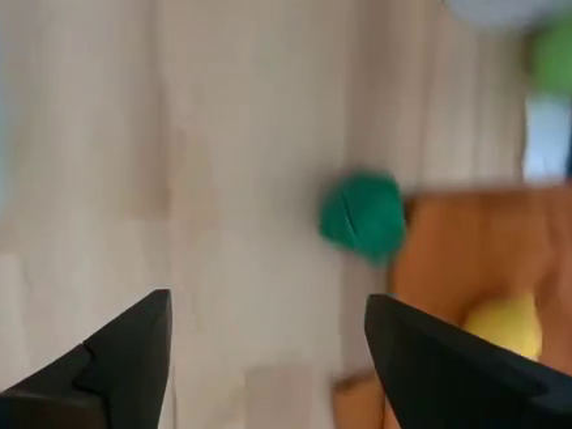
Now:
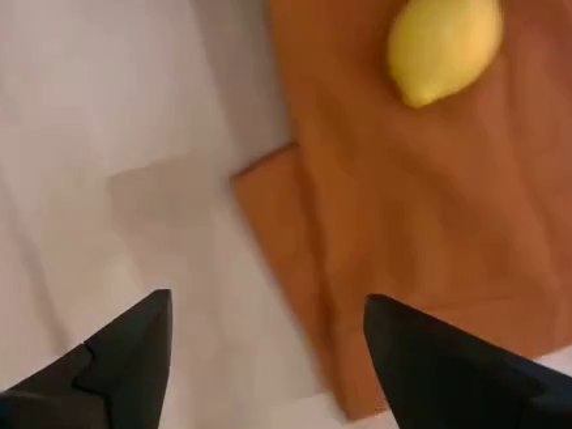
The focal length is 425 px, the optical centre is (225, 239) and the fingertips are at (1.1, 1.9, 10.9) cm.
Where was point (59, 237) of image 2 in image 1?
[198, 400]
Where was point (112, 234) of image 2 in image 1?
[237, 406]
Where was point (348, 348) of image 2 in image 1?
out of view
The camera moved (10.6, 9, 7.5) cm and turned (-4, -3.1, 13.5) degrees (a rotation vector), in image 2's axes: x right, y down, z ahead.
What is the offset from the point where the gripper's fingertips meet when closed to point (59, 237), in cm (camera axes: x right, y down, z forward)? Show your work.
Same point in image 1: (198, 400)
Lens distortion: small
Without the rotation = (198, 400) rotated by (4, 3.1, -13.5) degrees = (255, 366)
Parallax in x = 255 - 59 = 196 px
Pixels from centre = 255 - 225 = 30 px
Depth = (focal length × move right - pixels from centre × move ahead) / parallax = (425 × 10.6 - 30 × 7.5) / 196 = (4505 - 225) / 196 = 4280 / 196 = 21.8 cm
Right of the camera = (x - centre x) × depth / focal length = (59 - 225) × 21.8 / 425 = -8.5 cm
Down from the camera = (y - centre y) × depth / focal length = (237 - 239) × 21.8 / 425 = -0.1 cm
Offset = (right, down, depth) - fingertips = (-8.5, -0.1, 21.8) - (1.1, 1.9, 10.9) = (-9.6, -2.0, 10.9) cm
Between the fingers? no
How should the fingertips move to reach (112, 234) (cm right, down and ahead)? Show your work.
Same point in image 1: (237, 406)
Lens distortion: small
Without the rotation = (237, 406) rotated by (4, 3.1, -13.5) degrees = (294, 364)
Parallax in x = 294 - 112 = 182 px
Pixels from centre = 294 - 225 = 69 px
Depth = (focal length × move right - pixels from centre × move ahead) / parallax = (425 × 10.6 - 69 × 7.5) / 182 = (4505 - 517.5) / 182 = 3987.5 / 182 = 21.9 cm
Right of the camera = (x - centre x) × depth / focal length = (112 - 225) × 21.9 / 425 = -5.8 cm
Down from the camera = (y - centre y) × depth / focal length = (234 - 239) × 21.9 / 425 = -0.3 cm
Offset = (right, down, depth) - fingertips = (-5.8, -0.3, 21.9) - (1.1, 1.9, 10.9) = (-6.9, -2.2, 11.0) cm
Between the fingers? no
